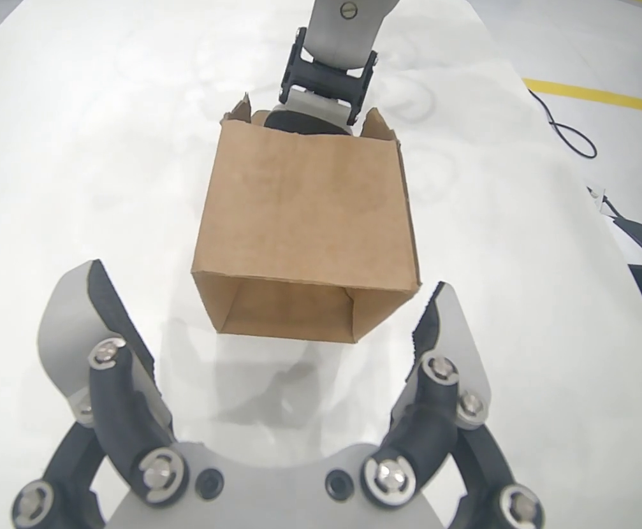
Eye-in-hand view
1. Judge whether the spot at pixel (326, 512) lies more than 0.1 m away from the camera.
no
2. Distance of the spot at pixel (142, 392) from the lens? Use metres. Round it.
0.07 m
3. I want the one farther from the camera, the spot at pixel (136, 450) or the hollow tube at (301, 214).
the hollow tube at (301, 214)
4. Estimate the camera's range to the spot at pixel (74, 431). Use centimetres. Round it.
7 cm
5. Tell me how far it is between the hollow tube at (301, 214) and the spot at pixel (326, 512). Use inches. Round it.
3 in
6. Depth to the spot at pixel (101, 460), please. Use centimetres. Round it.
7 cm
